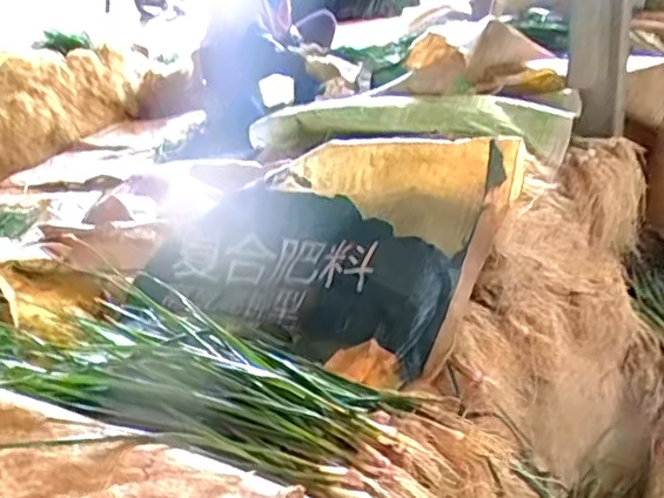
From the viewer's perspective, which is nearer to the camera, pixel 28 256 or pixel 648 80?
pixel 648 80

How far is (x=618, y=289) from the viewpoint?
992 mm

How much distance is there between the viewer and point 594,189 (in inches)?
40.18

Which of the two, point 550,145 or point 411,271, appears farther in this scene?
point 550,145

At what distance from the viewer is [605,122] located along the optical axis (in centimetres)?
112.2

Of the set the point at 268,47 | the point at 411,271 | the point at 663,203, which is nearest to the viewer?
the point at 411,271

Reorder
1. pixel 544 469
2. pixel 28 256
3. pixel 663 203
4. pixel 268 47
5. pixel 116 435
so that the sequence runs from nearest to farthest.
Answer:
pixel 116 435, pixel 544 469, pixel 663 203, pixel 28 256, pixel 268 47

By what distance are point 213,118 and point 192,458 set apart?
7.494ft

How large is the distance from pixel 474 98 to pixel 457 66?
69 millimetres

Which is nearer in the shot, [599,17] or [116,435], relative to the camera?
[116,435]

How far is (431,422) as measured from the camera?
0.65 metres

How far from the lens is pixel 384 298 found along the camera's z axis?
2.773 feet

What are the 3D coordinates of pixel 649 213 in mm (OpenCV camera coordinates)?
(540, -61, 1156)

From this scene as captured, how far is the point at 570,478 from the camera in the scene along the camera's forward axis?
984 millimetres

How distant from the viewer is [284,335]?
86.7 cm

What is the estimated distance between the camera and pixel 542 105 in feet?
3.63

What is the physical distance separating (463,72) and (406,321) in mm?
560

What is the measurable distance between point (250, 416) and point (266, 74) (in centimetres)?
200.4

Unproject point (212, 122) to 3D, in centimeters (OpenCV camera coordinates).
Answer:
(-47.8, -50.4, 271.8)

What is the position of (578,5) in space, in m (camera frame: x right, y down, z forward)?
(0.387, -0.383, 1.067)

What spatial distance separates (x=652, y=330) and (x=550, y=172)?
1.095 feet

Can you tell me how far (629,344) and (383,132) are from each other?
52.0 cm

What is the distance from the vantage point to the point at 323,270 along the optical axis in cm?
90.8
